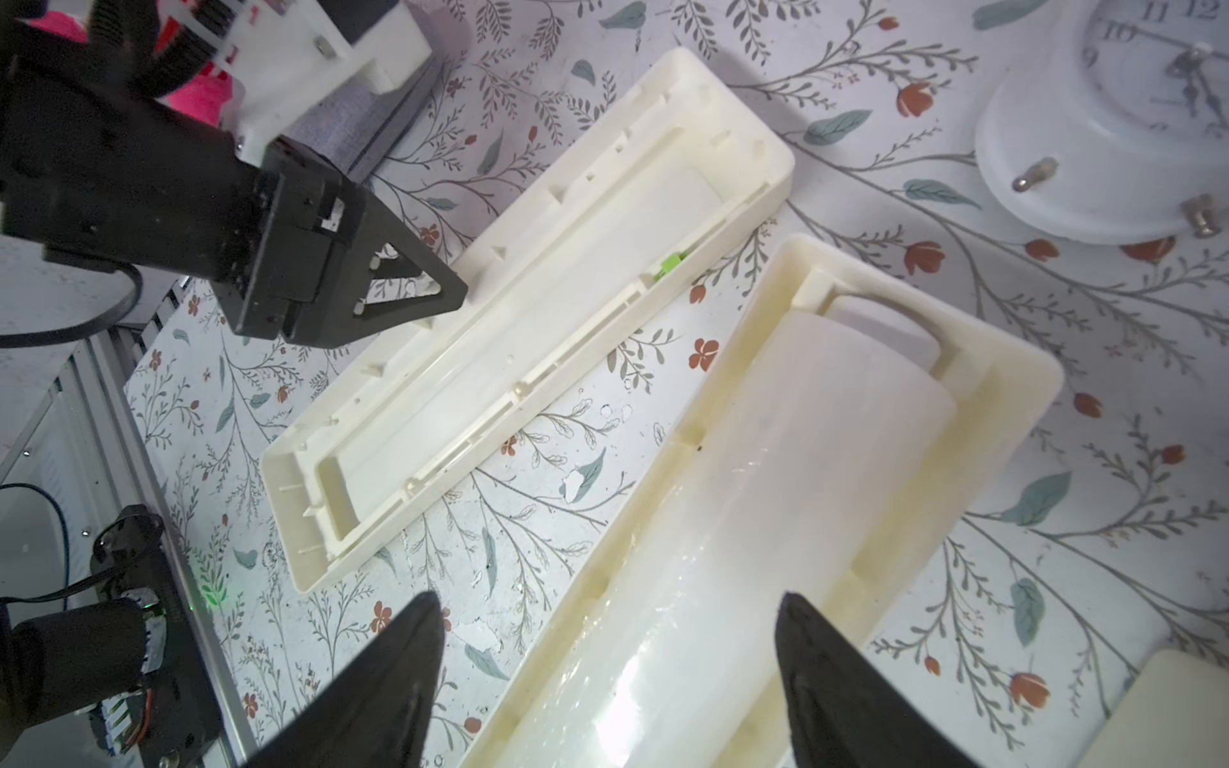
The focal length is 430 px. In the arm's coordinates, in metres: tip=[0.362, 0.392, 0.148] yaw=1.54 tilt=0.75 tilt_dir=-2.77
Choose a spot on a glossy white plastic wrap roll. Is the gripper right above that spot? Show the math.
Glossy white plastic wrap roll: pixel (762, 526)
Going straight down, the gripper lands at: (670, 568)
Offset right in the image ~ 0.031 m
Offset up in the image ~ 0.014 m
Image right, in the arm's axes = (cos(yaw), sin(yaw)) = (cos(1.54), sin(1.54)) = (0.031, 1.000)
Image up, in the arm's axes = (-sin(yaw), cos(yaw)) = (-1.000, 0.031)
Move = offset right * image right + offset up * image up = 0.031 * (0.031, 1.000) + 0.014 * (-1.000, 0.031) = (-0.013, 0.031) m
Goal = tip + move = (0.362, 0.392) + (-0.013, 0.031) = (0.349, 0.423) m
Distance to move = sqrt((-0.013)**2 + 0.031**2) = 0.034 m
Lined up (within 0.02 m)? 0.034 >= 0.02, so no
